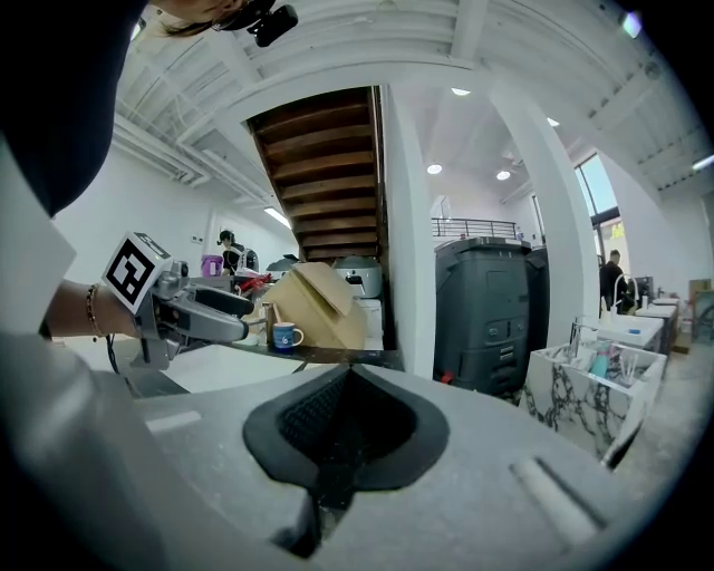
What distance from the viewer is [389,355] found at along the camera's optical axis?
0.517 meters

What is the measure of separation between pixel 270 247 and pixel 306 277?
3.730 meters

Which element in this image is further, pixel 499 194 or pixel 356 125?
pixel 499 194

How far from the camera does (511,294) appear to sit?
0.720 m

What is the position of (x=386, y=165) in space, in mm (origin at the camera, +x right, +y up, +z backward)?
(383, 1457, -1836)

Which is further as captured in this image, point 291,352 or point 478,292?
point 478,292

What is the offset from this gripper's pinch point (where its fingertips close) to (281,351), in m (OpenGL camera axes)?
(-0.252, -0.189, -0.432)

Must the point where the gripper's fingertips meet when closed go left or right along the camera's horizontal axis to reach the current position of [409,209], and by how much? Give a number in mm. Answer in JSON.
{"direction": "right", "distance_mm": 287}

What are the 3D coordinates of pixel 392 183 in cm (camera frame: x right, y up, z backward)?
(35.1, 95.8, -147.3)

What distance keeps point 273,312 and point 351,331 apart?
0.318 meters

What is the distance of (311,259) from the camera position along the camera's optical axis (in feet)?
9.160

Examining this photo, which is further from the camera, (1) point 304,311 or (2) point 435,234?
(2) point 435,234

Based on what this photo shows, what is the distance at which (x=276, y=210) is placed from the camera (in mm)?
2842

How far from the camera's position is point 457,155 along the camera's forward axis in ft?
12.944

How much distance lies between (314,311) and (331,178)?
1.783m

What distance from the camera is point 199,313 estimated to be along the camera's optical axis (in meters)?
0.136

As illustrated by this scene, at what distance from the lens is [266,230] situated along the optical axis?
137.40 inches

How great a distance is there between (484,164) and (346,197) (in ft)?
17.809

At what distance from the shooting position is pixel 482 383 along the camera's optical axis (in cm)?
69.2

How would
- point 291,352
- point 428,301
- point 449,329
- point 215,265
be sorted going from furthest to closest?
point 215,265
point 449,329
point 428,301
point 291,352

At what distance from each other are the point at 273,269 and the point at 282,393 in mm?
1718

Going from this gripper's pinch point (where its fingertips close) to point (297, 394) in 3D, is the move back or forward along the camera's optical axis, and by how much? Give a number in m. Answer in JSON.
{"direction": "back", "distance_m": 0.037}

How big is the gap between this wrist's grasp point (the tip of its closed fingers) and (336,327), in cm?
51.4

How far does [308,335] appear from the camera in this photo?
60.2 centimetres

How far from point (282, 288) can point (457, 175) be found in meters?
6.856

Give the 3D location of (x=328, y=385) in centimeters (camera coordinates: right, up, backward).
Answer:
(-1.5, -5.7, -8.5)

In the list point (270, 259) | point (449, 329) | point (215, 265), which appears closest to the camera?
point (449, 329)
